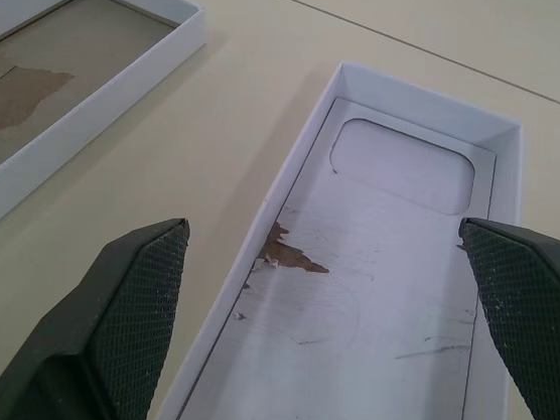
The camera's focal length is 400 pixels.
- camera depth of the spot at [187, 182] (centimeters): 18
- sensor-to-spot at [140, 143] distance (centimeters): 19
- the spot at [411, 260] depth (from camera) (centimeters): 17
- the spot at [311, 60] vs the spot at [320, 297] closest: spot at [320, 297]
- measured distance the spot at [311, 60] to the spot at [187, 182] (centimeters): 12
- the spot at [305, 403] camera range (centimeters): 14
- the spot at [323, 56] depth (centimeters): 25
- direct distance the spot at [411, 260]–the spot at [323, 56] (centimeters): 14
